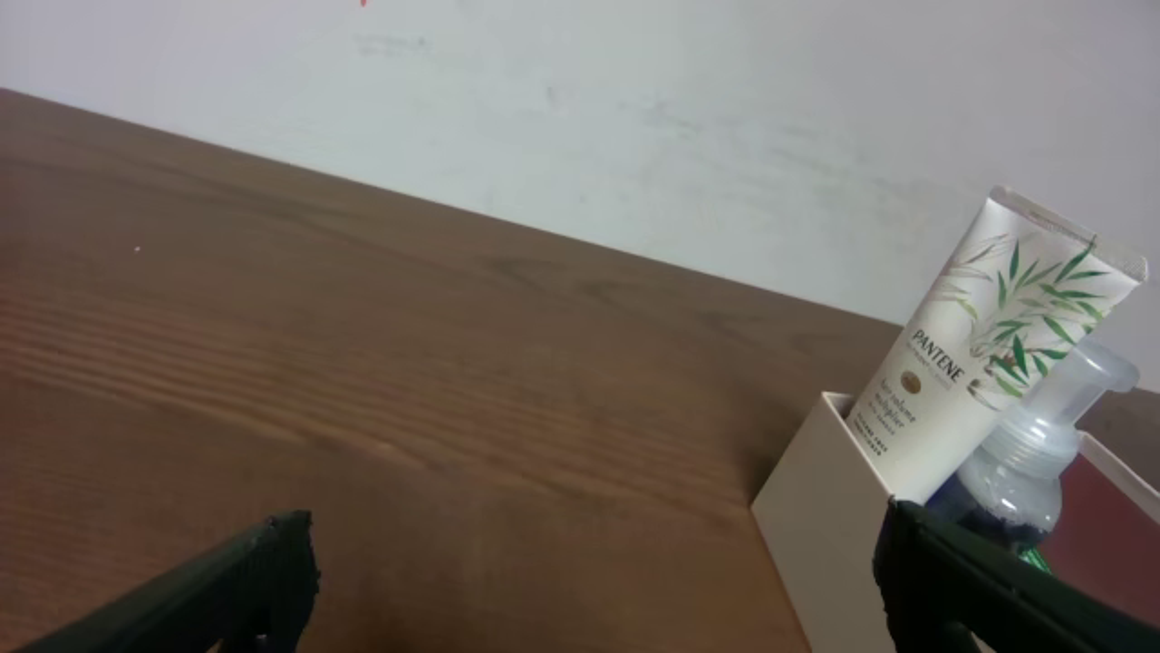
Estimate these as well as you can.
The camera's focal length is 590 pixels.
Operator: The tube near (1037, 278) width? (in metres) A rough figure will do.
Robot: 0.06 metres
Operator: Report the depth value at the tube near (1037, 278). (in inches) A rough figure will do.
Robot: 9 inches
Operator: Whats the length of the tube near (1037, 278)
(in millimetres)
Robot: 120 millimetres
